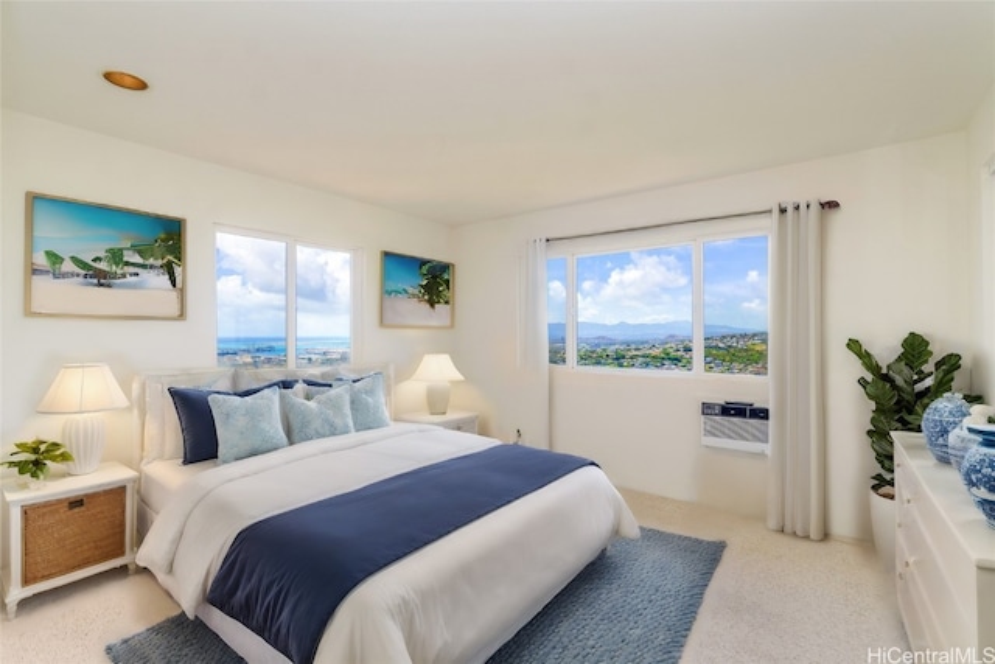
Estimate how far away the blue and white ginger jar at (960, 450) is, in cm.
165.9
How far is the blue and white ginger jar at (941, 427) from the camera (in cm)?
186.4
